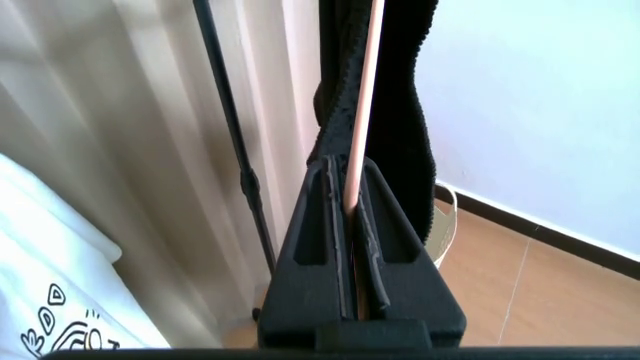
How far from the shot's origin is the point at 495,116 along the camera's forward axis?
123.4 centimetres

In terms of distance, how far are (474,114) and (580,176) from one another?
427mm

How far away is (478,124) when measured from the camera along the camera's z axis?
129.2 cm

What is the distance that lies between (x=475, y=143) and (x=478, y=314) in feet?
2.204

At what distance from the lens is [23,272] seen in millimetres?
399

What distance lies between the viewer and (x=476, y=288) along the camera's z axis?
1294 millimetres

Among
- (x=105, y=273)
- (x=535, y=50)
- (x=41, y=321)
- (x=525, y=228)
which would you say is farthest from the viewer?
(x=525, y=228)

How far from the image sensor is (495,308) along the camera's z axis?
4.014 ft

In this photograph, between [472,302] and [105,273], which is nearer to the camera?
[105,273]

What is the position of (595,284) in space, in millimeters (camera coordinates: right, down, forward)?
(1088, 415, 1256)

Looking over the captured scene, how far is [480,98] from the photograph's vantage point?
123.4 centimetres

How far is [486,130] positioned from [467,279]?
0.609 meters

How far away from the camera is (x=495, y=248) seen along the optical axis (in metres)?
1.425

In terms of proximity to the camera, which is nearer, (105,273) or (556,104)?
(105,273)

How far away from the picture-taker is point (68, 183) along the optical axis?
2.234ft

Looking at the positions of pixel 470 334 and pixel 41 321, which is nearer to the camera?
pixel 41 321

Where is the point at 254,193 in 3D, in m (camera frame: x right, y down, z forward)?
(-0.119, 0.028, 0.626)

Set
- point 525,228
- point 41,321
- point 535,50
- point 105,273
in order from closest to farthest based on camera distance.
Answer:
1. point 41,321
2. point 105,273
3. point 535,50
4. point 525,228

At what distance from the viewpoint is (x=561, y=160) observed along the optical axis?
46.03 inches

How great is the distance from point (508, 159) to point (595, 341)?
2.264 feet

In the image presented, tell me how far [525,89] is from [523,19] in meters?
0.228

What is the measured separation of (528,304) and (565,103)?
0.743 m

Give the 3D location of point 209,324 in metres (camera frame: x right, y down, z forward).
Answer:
(-0.379, 0.517, 1.146)
